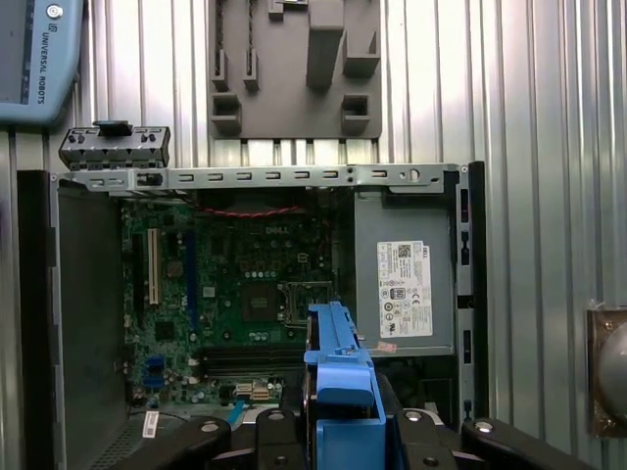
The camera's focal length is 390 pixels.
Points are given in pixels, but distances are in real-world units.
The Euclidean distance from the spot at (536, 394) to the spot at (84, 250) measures 530 millimeters.
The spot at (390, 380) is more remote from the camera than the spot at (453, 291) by 151 millimeters.
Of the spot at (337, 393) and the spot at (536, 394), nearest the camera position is the spot at (337, 393).
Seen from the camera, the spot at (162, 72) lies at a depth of 464 millimeters.
